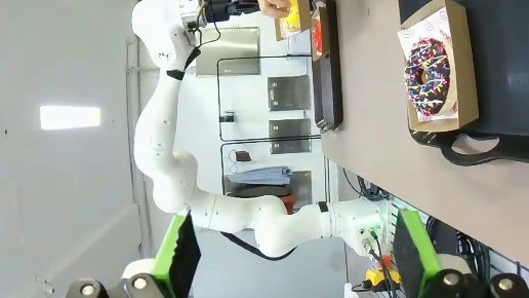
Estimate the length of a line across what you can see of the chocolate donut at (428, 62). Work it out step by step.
Actual span ≈ 8.9 cm
Opposite edges: (427, 38), (427, 115)
Span in pixels = 115 - 38 = 77 px
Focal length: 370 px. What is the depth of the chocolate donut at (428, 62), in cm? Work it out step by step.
Distance from the camera = focal length × actual span / span in pixels = 370 × 8.9 / 77 = 42.8 cm
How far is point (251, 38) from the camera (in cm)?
441.6
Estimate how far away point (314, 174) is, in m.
4.493
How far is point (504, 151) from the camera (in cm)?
29.9
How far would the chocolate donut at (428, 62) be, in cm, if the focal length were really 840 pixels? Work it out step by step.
Distance from the camera = focal length × actual span / span in pixels = 840 × 8.9 / 77 = 97.1 cm
